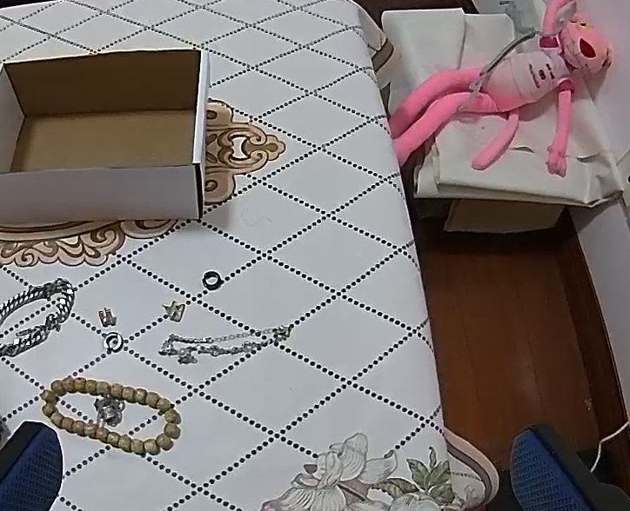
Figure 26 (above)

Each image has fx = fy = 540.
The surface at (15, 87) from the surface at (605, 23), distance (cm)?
About 86.7 cm.
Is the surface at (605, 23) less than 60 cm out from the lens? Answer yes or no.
No.
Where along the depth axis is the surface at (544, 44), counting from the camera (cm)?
About 80.9 cm.
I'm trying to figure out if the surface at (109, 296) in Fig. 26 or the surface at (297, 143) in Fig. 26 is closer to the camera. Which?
The surface at (109, 296) in Fig. 26.
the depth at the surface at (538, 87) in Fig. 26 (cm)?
About 82.0 cm.
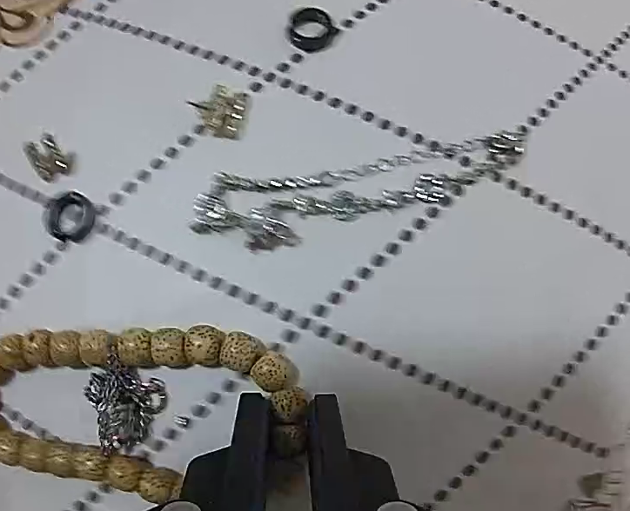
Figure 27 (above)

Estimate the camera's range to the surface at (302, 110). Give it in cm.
About 14.2 cm.
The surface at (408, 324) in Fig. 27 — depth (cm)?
About 13.3 cm.
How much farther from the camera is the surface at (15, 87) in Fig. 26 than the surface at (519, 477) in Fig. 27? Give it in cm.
27.4 cm.
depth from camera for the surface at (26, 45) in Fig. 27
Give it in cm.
About 14.4 cm.
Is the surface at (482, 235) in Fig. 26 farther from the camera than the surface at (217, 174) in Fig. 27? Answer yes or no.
Yes.
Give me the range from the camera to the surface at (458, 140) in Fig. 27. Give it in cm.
About 14.2 cm.
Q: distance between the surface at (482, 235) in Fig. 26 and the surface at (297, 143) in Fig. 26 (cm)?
About 61.9 cm.
